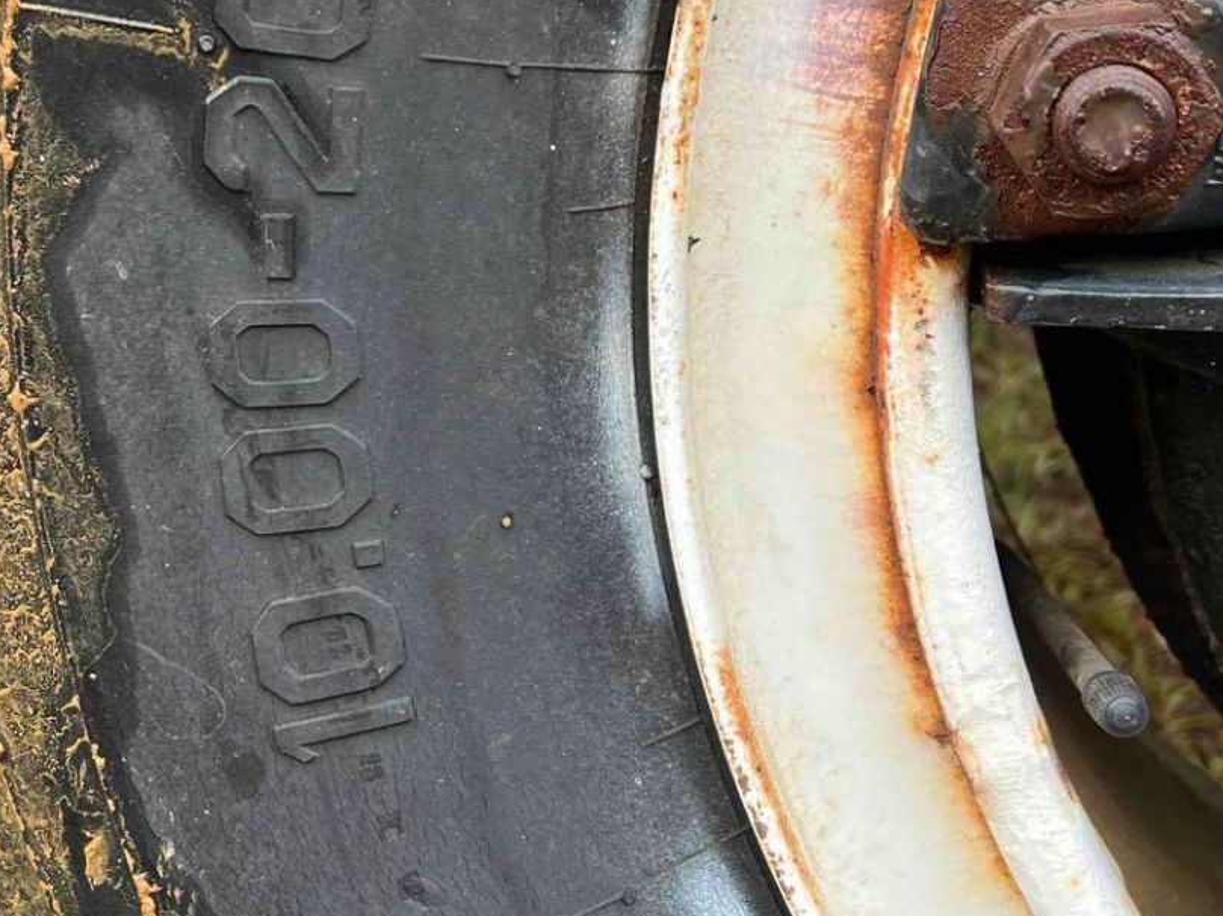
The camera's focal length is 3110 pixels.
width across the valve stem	1.0cm.
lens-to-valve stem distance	65.0cm.
